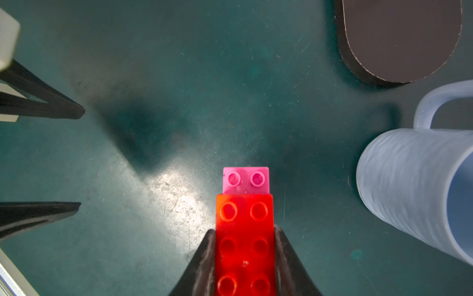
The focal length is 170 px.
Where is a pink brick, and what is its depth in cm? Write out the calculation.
Pixel: (244, 180)
Opposite edges: (222, 180), (269, 180)
Size in pixels = 269 - 222 = 47 px
Actual size: about 2.5 cm
Depth = focal length * actual size / size in pixels = 170 * 2.5 / 47 = 9.0 cm
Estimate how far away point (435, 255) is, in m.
0.194
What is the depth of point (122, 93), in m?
0.195
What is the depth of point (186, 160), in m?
0.197
